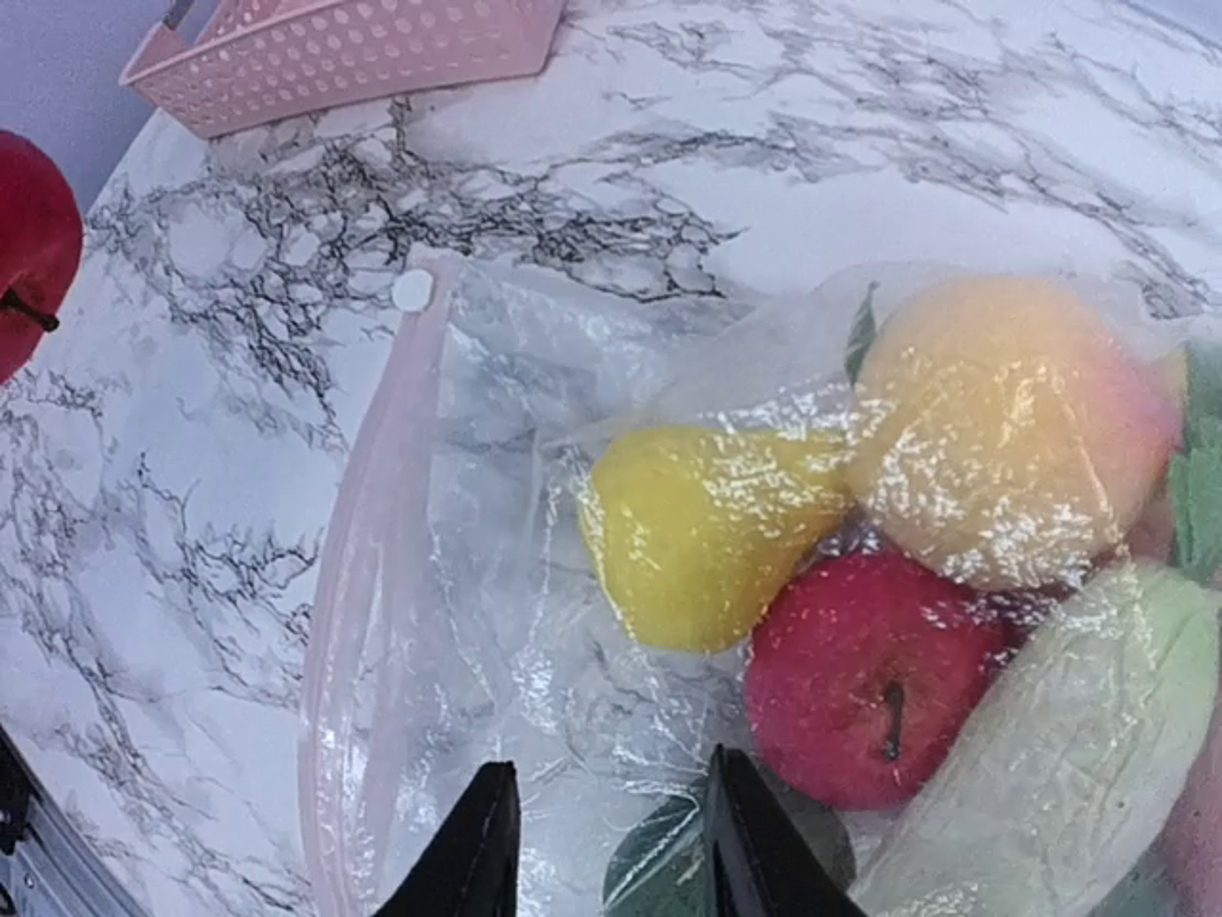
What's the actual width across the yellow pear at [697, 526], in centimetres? My estimate is 6.3 cm.
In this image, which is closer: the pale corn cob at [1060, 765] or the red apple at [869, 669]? It looks like the pale corn cob is nearer.
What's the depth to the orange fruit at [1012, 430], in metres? 0.112 m from the camera.
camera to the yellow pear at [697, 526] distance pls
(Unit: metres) About 0.159 m from the camera.
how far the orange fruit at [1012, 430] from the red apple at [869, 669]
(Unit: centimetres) It comes to 6.9 cm.
